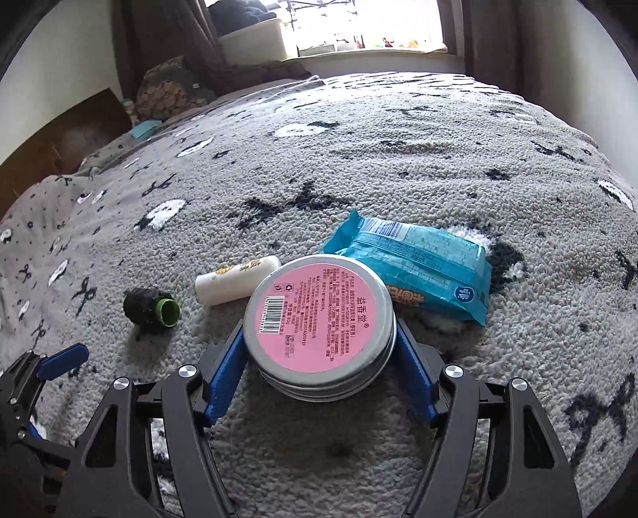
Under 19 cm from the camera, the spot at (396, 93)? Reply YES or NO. NO
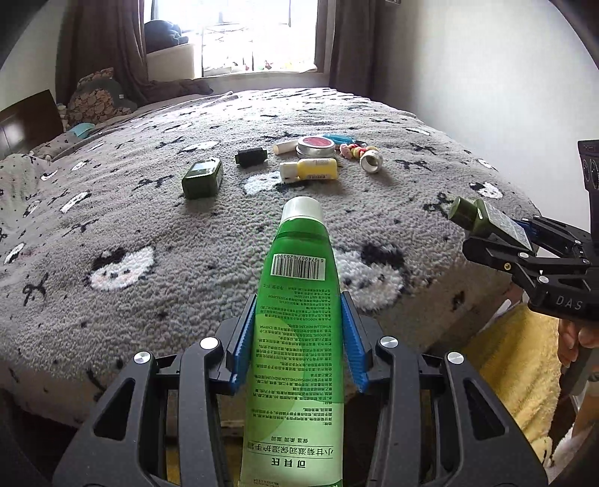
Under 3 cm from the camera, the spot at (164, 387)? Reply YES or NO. NO
